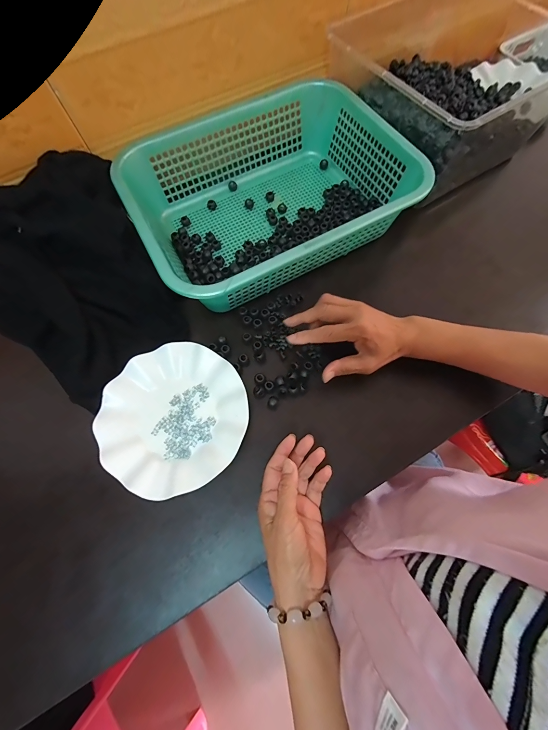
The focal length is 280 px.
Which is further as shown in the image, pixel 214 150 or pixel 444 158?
pixel 214 150

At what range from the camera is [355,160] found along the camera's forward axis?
0.47 m

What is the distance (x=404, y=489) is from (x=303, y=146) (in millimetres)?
595

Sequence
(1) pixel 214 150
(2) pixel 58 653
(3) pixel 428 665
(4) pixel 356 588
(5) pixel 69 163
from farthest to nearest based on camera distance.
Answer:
(1) pixel 214 150 → (5) pixel 69 163 → (2) pixel 58 653 → (4) pixel 356 588 → (3) pixel 428 665

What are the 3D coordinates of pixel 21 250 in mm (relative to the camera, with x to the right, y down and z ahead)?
(-276, -125, 311)

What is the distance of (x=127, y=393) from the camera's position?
1.234 ft

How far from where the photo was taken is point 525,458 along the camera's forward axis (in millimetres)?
593

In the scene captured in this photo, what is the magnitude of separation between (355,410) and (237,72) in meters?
0.54

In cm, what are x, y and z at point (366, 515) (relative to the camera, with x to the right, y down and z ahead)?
(11.2, 18.2, 34.4)

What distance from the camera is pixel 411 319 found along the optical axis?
1.177 ft

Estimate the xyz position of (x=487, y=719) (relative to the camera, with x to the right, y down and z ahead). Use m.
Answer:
(0.105, 0.175, 0.141)

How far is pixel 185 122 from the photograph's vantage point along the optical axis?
44.3cm

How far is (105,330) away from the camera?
1.191 ft

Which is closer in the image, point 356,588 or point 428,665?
point 428,665

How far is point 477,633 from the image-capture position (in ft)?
0.54

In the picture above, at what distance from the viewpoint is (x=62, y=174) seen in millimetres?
353

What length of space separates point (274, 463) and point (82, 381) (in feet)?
0.85

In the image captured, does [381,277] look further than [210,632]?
No

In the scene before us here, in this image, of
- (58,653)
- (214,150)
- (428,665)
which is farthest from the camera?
(214,150)

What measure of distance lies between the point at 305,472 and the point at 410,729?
0.645ft

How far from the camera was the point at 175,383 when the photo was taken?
15.14 inches

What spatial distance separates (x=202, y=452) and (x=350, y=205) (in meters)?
0.45

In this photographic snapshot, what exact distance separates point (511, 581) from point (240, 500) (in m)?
0.25
